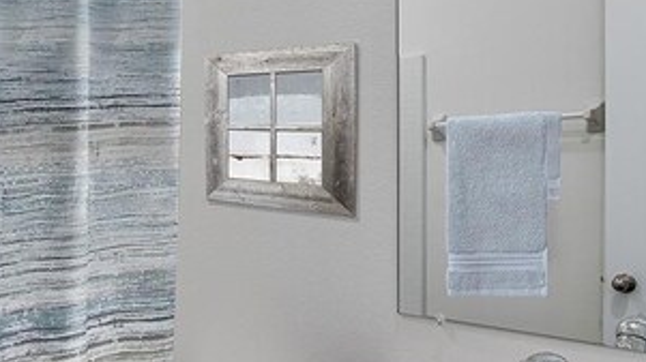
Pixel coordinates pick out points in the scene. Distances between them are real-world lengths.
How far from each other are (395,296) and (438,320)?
0.11 metres

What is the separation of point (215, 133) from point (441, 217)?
2.28 feet

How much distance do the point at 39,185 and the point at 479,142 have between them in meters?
0.97

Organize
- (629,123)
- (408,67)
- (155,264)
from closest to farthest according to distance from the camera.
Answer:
(629,123) → (408,67) → (155,264)

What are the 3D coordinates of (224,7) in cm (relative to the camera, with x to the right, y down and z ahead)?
(-25, -44, 200)

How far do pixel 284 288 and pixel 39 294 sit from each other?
0.59 meters

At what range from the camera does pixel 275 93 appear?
1.90 meters

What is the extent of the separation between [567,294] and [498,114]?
1.13ft

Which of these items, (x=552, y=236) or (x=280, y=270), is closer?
(x=552, y=236)

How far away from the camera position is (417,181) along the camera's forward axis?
63.7 inches

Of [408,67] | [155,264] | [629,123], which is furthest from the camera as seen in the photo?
[155,264]

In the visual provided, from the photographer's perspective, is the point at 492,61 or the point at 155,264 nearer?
the point at 492,61

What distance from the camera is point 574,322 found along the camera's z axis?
143cm

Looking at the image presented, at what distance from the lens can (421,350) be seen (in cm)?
161

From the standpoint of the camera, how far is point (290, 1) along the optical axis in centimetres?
186

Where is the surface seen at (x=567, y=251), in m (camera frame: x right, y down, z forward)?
(0.42, 0.13, 1.44)

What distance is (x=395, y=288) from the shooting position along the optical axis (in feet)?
5.41

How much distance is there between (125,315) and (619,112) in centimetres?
118

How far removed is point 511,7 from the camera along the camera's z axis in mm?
1506

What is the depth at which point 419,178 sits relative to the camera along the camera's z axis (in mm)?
1616

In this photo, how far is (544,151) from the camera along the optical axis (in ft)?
4.78

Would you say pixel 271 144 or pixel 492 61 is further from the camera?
pixel 271 144

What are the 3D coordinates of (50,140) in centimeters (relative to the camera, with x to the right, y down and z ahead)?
(-64, -10, 177)
